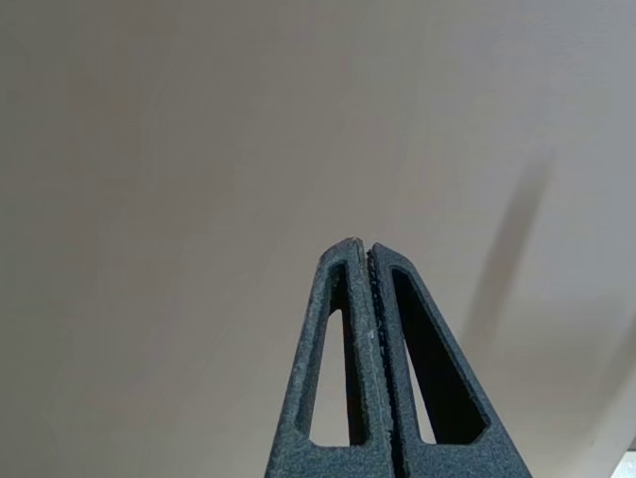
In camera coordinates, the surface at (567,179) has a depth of 53 cm.
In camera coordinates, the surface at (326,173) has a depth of 52 cm.
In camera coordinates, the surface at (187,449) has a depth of 74 cm.
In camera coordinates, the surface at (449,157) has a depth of 51 cm.
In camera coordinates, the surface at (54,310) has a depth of 60 cm.
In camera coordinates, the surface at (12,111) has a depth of 48 cm.
